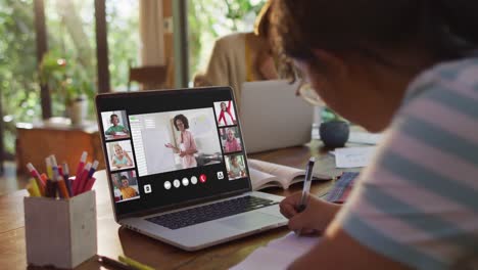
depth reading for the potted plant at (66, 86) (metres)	4.6
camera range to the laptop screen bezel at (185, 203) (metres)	1.5
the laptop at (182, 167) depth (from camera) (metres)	1.6
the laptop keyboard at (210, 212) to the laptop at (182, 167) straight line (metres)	0.1
